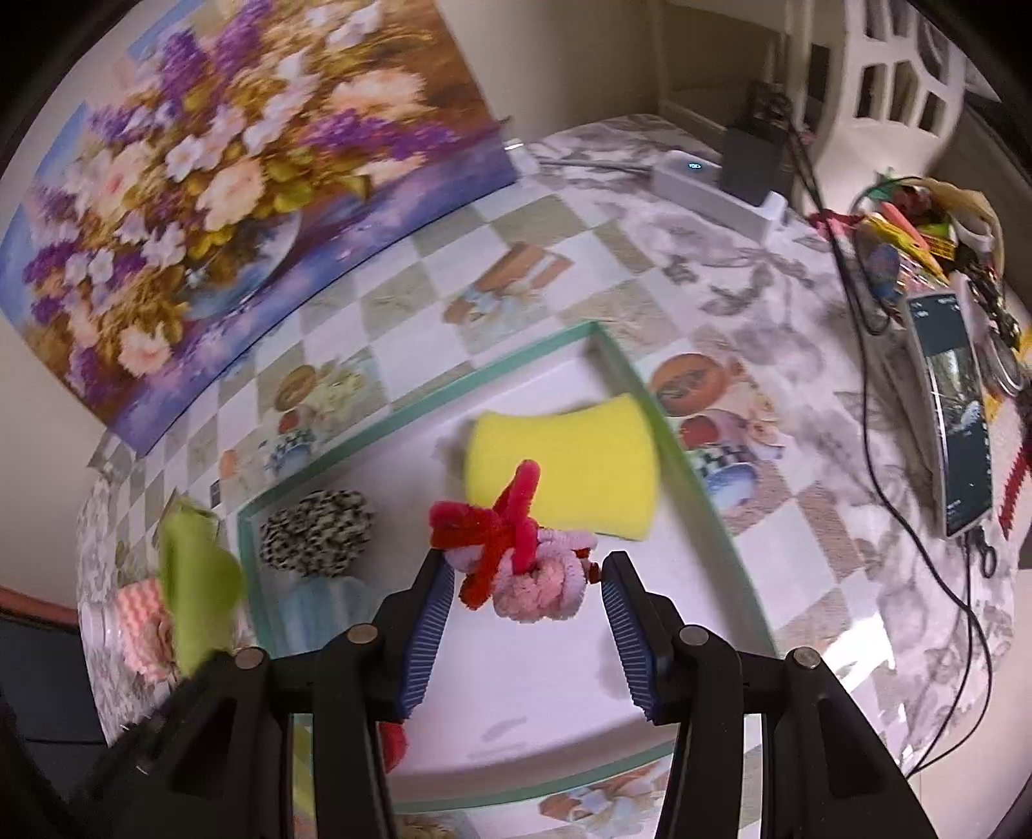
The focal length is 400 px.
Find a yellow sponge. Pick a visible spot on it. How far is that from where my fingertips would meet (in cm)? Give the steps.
Where the fingertips would meet: pixel (526, 563), depth ≈ 12.9 cm
Yellow sponge: pixel (596, 455), depth ≈ 19.3 cm
Ahead = object depth − fingertip depth = 19.3 − 12.9 = 6.4 cm
Right of the fingertips ≈ 3.5 cm
Down from the fingertips ≈ -3.6 cm
Straight-line distance = √(ahead² + right² + down²) = √(6.4² + 3.5² + (-3.6)²) = 8.1 cm
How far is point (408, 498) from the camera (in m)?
0.242
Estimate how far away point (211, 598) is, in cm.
9.9
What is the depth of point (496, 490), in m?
0.202
